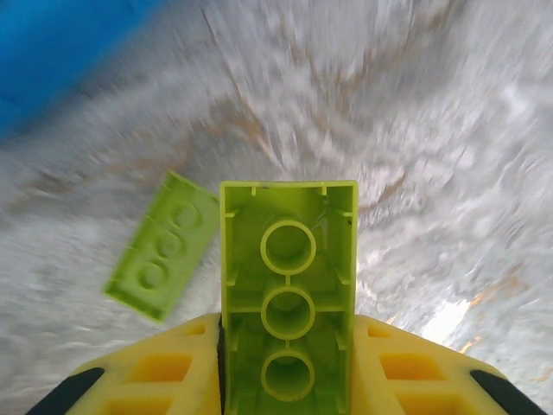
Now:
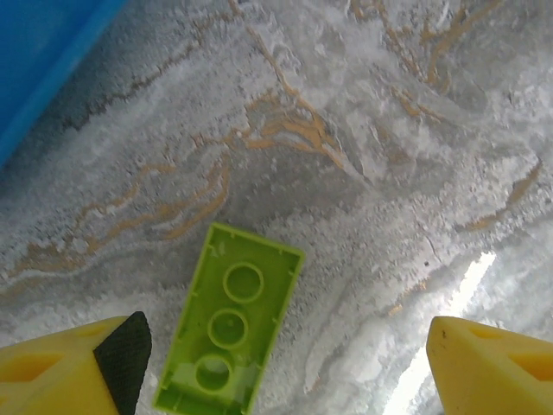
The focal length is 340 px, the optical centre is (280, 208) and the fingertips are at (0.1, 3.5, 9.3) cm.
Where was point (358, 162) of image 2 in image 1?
[279, 153]
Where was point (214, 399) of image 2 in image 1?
[145, 297]
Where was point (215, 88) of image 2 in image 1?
[191, 88]
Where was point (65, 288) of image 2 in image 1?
[57, 207]
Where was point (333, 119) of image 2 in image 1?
[268, 124]
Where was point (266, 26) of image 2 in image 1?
[232, 53]
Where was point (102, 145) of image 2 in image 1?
[105, 112]
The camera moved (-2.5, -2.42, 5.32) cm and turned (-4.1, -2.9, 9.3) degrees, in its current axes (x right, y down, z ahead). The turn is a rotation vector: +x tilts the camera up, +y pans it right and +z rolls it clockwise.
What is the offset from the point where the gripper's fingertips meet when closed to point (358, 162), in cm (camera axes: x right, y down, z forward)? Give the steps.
Same point in image 1: (279, 153)
Lens distortion: small
With the camera's turn undone = (279, 153) rotated by (4.1, 2.9, -9.3) degrees = (285, 127)
Parallax in x = 285 - 358 = -73 px
Pixels from centre = 285 - 280 = 5 px
Depth = (focal length * move right - pixels from centre * move ahead) / parallax = (340 * (-2.5) - 5 * 5.32) / (-73) = (-850 - 26.6) / (-73) = -876.6 / (-73) = 12.0 cm
Right of the camera = (x - centre x) * depth / focal length = (358 - 280) * 12.0 / 340 = 2.8 cm
Down from the camera = (y - centre y) * depth / focal length = (162 - 208) * 12.0 / 340 = -1.6 cm
Offset = (right, down, depth) - fingertips = (2.8, -1.6, 12.0) - (0.1, 3.5, 9.3) = (2.7, -5.1, 2.7) cm
Would closing now pinch that exact spot? no
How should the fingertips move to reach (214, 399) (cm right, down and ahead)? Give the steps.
Same point in image 1: (145, 297)
Lens distortion: small
With the camera's turn undone = (145, 297) rotated by (4.1, 2.9, -9.3) degrees = (180, 289)
Parallax in y = 289 - 399 = -110 px
Pixels from centre = 289 - 208 = 81 px
Depth = (focal length * move down - pixels from centre * move ahead) / parallax = (340 * (-2.42) - 81 * 5.32) / (-110) = (-822.8 - 430.92) / (-110) = -1253.72 / (-110) = 11.4 cm
Right of the camera = (x - centre x) * depth / focal length = (214 - 280) * 11.4 / 340 = -2.2 cm
Down from the camera = (y - centre y) * depth / focal length = (399 - 208) * 11.4 / 340 = 6.4 cm
Offset = (right, down, depth) - fingertips = (-2.2, 6.4, 11.4) - (0.1, 3.5, 9.3) = (-2.3, 2.9, 2.1) cm
Would closing now pinch that exact spot? no
